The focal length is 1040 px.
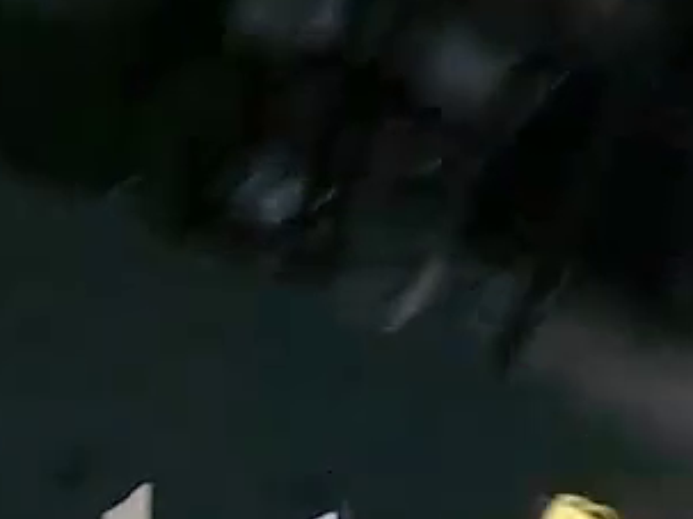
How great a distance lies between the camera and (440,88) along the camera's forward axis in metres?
1.54

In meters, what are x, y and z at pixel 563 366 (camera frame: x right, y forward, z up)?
(0.361, 1.699, -0.177)

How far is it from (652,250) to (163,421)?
1.60 metres

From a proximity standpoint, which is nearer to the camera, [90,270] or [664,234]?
[90,270]

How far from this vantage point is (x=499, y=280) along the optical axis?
5.605ft

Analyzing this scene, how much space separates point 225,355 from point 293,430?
0.05m

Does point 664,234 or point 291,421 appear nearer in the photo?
point 291,421

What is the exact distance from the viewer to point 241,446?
1.403ft

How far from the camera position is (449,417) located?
1.541 feet

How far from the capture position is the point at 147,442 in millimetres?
418

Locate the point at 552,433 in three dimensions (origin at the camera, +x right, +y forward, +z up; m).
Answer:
(0.097, 0.480, -0.082)

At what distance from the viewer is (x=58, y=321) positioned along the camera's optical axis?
0.46 meters

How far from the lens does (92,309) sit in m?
0.47

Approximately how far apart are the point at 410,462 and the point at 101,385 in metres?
0.13

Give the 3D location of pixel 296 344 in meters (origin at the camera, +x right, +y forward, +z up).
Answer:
(-0.023, 0.485, -0.039)

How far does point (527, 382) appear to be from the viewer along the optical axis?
502 mm

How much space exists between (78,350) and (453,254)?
1.30 metres

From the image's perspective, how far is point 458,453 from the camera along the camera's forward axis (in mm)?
454

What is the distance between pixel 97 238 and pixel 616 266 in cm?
154.3

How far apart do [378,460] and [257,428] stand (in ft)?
0.17
